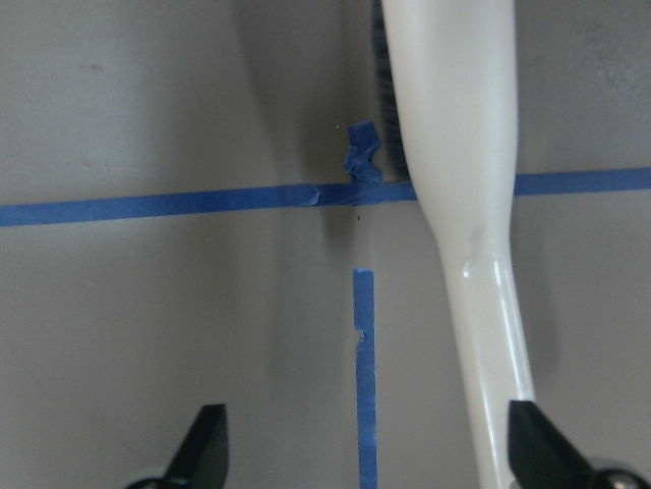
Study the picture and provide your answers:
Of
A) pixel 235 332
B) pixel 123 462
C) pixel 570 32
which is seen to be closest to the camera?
pixel 570 32

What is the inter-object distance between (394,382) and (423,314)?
0.138 ft

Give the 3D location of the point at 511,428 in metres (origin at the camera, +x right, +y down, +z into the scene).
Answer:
(0.056, 0.056, 0.144)

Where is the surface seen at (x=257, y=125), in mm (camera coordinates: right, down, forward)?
(-30, -51, 201)

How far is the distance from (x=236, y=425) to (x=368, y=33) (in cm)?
20.6

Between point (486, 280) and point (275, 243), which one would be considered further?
point (275, 243)

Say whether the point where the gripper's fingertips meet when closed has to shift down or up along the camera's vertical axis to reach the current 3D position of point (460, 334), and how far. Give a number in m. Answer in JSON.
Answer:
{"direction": "up", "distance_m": 0.024}

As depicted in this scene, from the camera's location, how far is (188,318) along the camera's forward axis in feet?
0.769

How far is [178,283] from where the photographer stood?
0.747ft

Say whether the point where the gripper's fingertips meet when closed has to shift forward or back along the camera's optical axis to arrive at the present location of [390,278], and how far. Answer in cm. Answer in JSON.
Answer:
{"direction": "forward", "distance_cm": 6.7}

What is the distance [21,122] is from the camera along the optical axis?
7.90 inches

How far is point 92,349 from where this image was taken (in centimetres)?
24.1

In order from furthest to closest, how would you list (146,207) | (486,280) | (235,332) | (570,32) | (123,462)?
(123,462), (235,332), (146,207), (570,32), (486,280)

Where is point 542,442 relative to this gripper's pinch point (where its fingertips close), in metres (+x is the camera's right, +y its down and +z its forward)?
(0.043, -0.007, -0.038)

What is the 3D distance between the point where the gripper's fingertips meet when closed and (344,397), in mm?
94

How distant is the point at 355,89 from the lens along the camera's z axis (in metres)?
0.196

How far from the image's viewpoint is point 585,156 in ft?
0.676

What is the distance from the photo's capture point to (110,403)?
0.253 m

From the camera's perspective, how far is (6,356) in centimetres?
24.2

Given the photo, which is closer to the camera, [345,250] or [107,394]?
[345,250]

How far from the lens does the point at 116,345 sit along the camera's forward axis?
0.788 ft

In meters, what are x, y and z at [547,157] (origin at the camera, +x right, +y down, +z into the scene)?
(0.096, -0.039, 0.206)

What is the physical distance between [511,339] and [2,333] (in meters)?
0.241

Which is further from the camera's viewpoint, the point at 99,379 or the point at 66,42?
the point at 99,379

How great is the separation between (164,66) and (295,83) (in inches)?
2.12

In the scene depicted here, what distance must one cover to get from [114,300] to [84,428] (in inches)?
3.29

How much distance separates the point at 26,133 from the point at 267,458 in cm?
20.3
